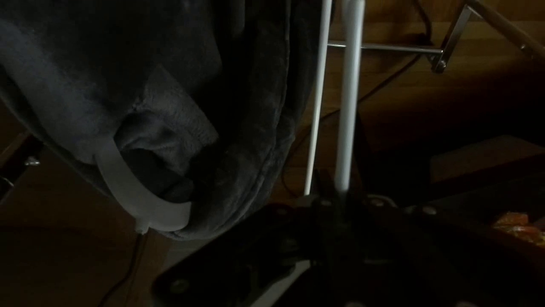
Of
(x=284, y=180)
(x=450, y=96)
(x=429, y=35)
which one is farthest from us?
(x=284, y=180)

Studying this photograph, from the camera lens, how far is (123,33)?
0.19 metres

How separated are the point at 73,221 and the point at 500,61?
130.2 centimetres

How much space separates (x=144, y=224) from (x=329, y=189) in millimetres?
152

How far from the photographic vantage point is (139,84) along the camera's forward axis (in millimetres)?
204

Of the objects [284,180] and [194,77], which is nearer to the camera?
[194,77]

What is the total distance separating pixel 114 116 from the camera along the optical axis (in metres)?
0.19

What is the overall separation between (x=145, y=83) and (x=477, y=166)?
911 mm

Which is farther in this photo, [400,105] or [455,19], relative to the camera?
[400,105]

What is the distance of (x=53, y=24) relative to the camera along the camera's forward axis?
0.548 ft

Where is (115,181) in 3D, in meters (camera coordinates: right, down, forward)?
(-0.108, 0.018, 0.213)

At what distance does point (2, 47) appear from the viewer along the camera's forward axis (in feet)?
0.54

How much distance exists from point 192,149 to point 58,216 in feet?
2.24

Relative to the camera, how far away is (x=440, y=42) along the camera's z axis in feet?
2.99

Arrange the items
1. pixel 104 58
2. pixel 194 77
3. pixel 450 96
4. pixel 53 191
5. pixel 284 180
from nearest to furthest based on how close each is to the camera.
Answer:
pixel 104 58
pixel 194 77
pixel 53 191
pixel 450 96
pixel 284 180

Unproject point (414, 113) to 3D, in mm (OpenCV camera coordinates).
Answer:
(485, -143, 1080)

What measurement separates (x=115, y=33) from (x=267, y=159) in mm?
213

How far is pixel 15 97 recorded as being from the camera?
0.699 ft

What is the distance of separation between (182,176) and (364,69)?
0.82 metres

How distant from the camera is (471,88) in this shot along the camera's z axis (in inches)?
40.10

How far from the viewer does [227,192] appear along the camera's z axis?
0.30m

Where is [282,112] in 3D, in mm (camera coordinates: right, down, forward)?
(12, -65, 486)

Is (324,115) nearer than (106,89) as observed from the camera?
No
